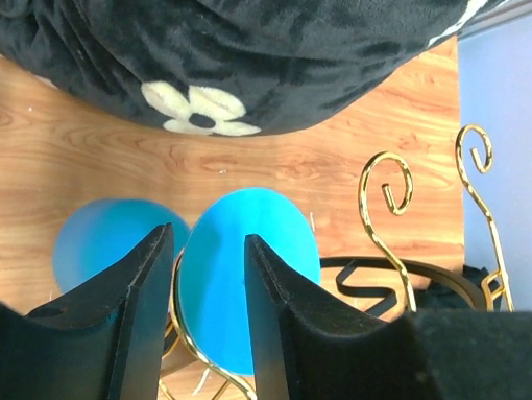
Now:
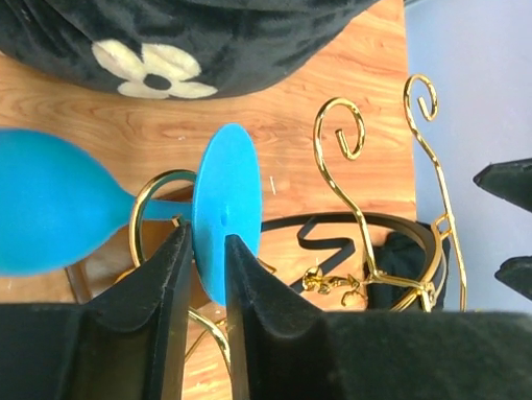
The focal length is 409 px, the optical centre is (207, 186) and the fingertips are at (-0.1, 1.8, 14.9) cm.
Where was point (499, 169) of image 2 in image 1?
out of view
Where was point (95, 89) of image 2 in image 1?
[141, 124]
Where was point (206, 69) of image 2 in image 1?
[250, 111]
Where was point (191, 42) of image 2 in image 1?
[237, 86]
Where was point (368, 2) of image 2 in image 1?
[420, 50]
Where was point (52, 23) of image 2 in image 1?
[105, 64]
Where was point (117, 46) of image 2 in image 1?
[165, 87]
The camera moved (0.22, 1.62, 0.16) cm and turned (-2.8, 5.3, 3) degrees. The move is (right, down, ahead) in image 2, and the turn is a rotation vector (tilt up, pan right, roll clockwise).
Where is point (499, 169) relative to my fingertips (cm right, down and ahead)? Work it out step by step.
In image 1: out of view, so can't triangulate
Depth ≈ 19.9 cm
Right of the camera ≈ 14.4 cm
Down from the camera ≈ -0.8 cm
From the fingertips = (right, down, depth) - fingertips = (14.4, -0.8, 19.9) - (-0.1, 1.8, 14.9) = (14.5, -2.6, 5.0) cm
Between the fingers? no
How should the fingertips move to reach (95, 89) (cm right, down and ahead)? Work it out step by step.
In image 1: (141, 124)
Lens distortion: small
Corrected for the turn = (141, 124) rotated by (2.8, -5.3, -3) degrees = (97, 107)
Shift in y = 107 - 89 = 18 px
Pixels from centre = 107 - 186 = -79 px
Depth = (focal length × move down - pixels from centre × move ahead) / shift = (409 × 1.62 - (-79) × 0.16) / 18 = (662.58 - (-12.64)) / 18 = 675.22 / 18 = 37.5 cm
Right of the camera = (x - centre x) × depth / focal length = (95 - 207) × 37.5 / 409 = -10.3 cm
Down from the camera = (y - centre y) × depth / focal length = (89 - 186) × 37.5 / 409 = -8.9 cm
From the fingertips = (right, down, depth) - fingertips = (-10.3, -8.9, 37.5) - (-0.1, 1.8, 14.9) = (-10.2, -10.7, 22.6) cm
Between the fingers? no
